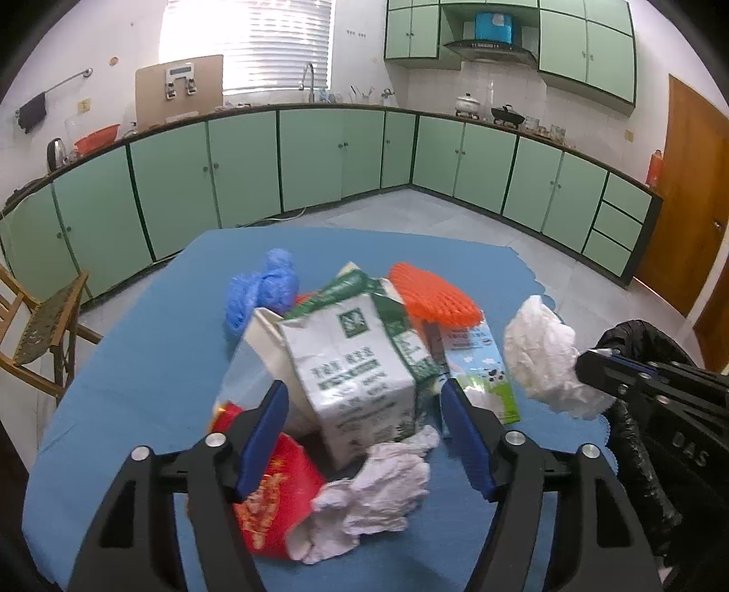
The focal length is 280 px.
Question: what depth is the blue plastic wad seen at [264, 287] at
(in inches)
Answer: Around 8.6 in

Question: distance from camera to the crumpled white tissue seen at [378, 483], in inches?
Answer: Around 4.6 in

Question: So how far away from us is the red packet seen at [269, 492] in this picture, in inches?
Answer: Around 4.4 in

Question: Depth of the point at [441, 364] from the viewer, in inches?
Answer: Around 8.2 in

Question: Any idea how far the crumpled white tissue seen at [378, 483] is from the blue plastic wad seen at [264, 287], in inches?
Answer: Around 6.7 in

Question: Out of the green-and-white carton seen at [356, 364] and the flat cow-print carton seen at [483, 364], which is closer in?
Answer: The green-and-white carton

